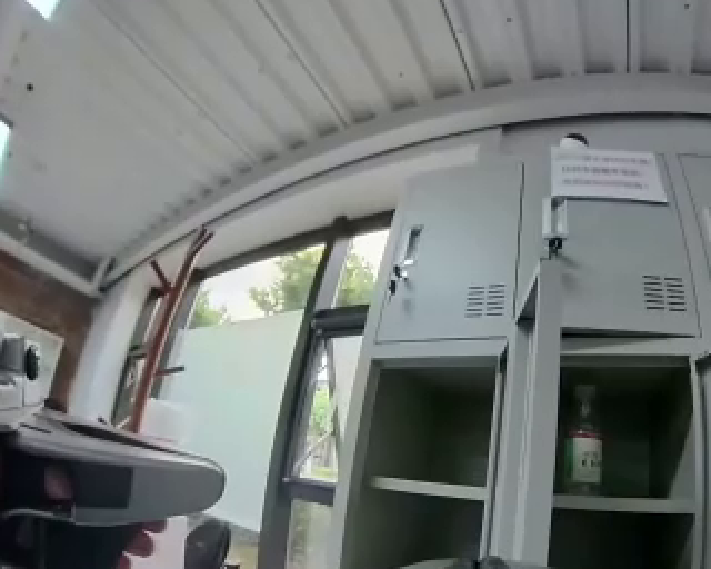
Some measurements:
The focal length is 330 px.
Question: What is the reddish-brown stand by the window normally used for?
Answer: It looks like a coat rack, used for hanging coats and bags.

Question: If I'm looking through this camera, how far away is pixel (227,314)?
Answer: Its depth is about 274.6 cm.

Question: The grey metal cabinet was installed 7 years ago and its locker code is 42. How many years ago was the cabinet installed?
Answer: The cabinet was installed 7 years ago.

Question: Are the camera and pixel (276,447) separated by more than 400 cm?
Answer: No.

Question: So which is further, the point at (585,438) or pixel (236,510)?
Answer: Farther: pixel (236,510)

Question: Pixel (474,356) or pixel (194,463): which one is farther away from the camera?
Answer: pixel (474,356)

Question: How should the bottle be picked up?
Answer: Grip its body and keep it upright.

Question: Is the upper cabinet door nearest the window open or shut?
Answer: Shut.

